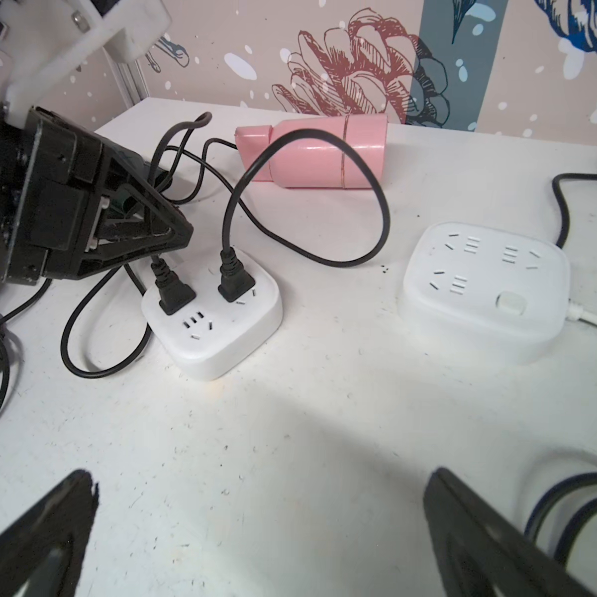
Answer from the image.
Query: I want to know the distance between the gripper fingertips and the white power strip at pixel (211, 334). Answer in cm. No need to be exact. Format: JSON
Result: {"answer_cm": 16}
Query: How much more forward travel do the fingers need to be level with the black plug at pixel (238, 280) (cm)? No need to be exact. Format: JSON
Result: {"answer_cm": 17}
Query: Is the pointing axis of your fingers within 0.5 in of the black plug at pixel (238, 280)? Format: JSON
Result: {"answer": false}
